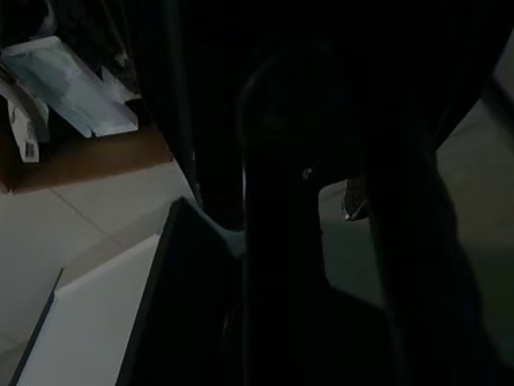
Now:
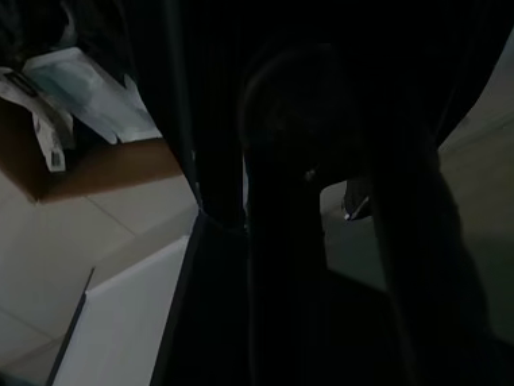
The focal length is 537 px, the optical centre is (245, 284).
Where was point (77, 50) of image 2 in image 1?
[56, 39]
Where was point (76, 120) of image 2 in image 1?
[51, 111]
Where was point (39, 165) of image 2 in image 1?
[13, 155]
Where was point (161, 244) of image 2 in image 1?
[132, 242]
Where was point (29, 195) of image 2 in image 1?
[1, 184]
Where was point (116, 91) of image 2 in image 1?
[94, 83]
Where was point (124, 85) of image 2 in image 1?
[101, 78]
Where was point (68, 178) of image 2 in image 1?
[41, 169]
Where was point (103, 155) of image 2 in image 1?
[77, 149]
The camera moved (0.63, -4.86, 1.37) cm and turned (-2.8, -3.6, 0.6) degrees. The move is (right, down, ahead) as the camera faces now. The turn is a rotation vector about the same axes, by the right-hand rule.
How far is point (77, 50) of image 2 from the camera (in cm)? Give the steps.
Match in image 1: (56, 39)
Lens distortion: small
With the camera's turn undone = (56, 39) rotated by (2.8, 3.6, -0.6) degrees = (87, 14)
Shift in y = 14 - 50 = -36 px
Pixels from centre = 14 - 284 = -270 px
Depth = (focal length · move down - pixels from centre · move ahead) / shift = (537 · (-4.86) - (-270) · 1.37) / (-36) = (-2609.82 - (-369.9)) / (-36) = -2239.92 / (-36) = 62.2 cm
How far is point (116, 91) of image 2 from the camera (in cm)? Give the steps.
Match in image 1: (94, 83)
Lens distortion: small
With the camera's turn undone = (94, 83) rotated by (2.8, 3.6, -0.6) degrees = (125, 57)
Shift in y = 57 - 91 = -34 px
Pixels from centre = 57 - 284 = -227 px
Depth = (focal length · move down - pixels from centre · move ahead) / shift = (537 · (-4.86) - (-227) · 1.37) / (-34) = (-2609.82 - (-310.99)) / (-34) = -2298.83 / (-34) = 67.6 cm
